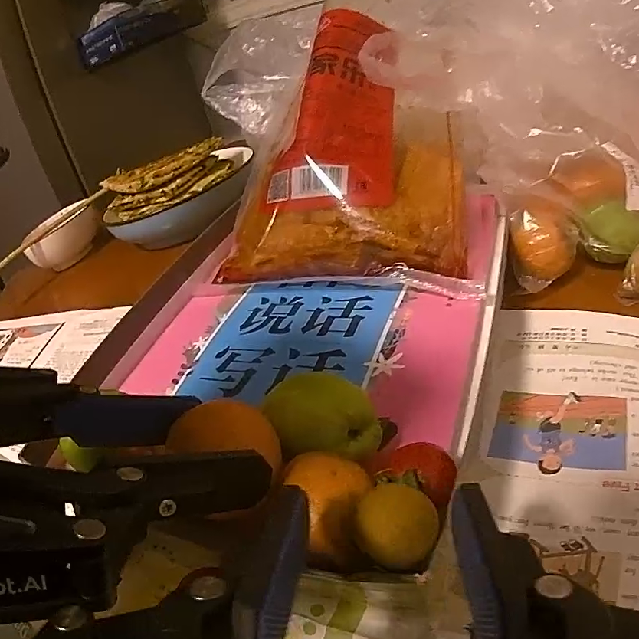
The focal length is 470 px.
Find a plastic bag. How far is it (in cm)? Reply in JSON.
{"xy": [357, 187], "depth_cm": 26.4}
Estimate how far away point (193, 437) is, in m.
0.149
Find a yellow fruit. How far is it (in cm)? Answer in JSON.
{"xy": [395, 516], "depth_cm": 12.7}
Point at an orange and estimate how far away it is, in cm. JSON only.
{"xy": [217, 426], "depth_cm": 15.1}
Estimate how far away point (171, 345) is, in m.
0.287
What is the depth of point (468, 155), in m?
0.282
